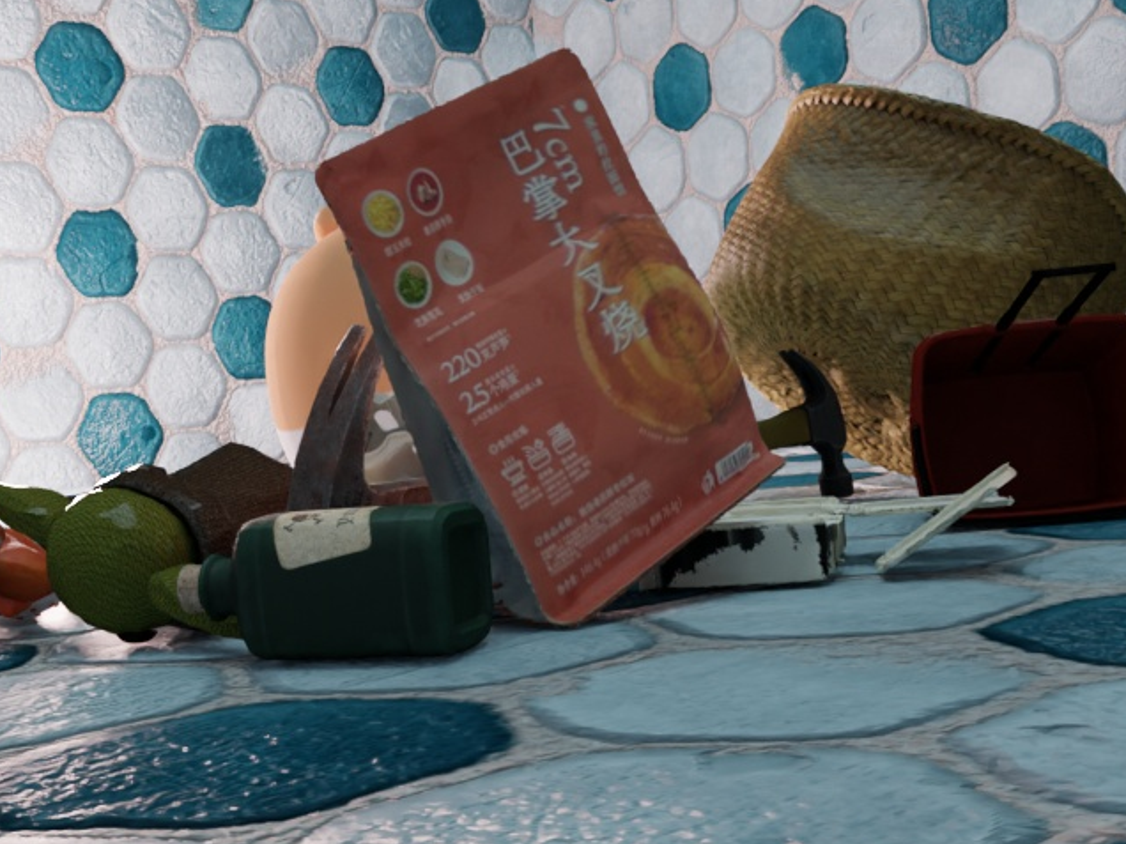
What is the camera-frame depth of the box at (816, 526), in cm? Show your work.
Edges: (639, 587), (1014, 469)
Physical span across the line of sight ≈ 19.9 cm
Span in pixels = sqrt((1014 - 639)^2 + (587 - 469)^2) = 393 px
Focal length ≈ 1620 px
Depth = focal length * physical span / span in pixels = 1620 * 19.9 / 393 = 82.0 cm
